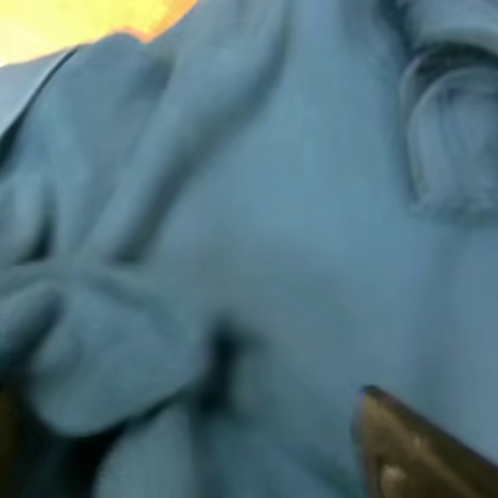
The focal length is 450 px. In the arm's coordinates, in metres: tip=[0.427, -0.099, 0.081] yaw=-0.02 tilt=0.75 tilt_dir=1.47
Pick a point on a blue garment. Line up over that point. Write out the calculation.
Blue garment: pixel (275, 209)
Spot straight below the gripper: (170, 397)
Gap right in the image ≈ 0.042 m
Gap up in the image ≈ 0.075 m
Image right, in the arm's axes = (cos(yaw), sin(yaw)) = (cos(-0.02), sin(-0.02)) = (1.000, -0.020)
Image up, in the arm's axes = (-sin(yaw), cos(yaw)) = (0.020, 1.000)
Move = gap right * image right + gap up * image up = 0.042 * (1.000, -0.020) + 0.075 * (0.020, 1.000) = (0.044, 0.074) m
Goal = tip + move = (0.427, -0.099) + (0.044, 0.074) = (0.471, -0.025) m
Distance to move = sqrt(0.044^2 + 0.074^2) = 0.086 m
Lined up before moving (within 0.02 m)? 0.086 >= 0.02, so no
